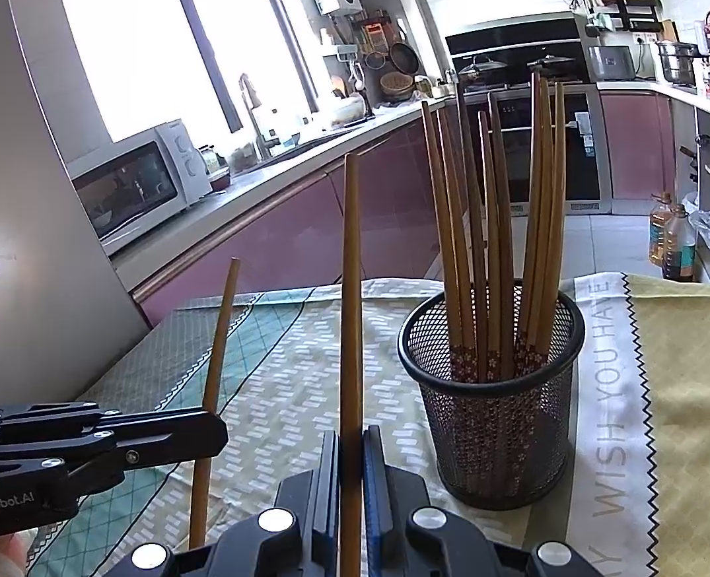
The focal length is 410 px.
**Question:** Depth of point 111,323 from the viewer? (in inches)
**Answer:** 21.3 in.

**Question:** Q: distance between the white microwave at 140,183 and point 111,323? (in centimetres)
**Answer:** 48.5 cm.

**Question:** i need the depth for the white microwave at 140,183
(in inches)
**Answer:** 34.6 in.

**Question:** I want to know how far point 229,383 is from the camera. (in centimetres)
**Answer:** 37.7 cm.

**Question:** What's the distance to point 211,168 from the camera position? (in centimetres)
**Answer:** 147.5 cm.

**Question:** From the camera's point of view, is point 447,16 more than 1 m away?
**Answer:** Yes.

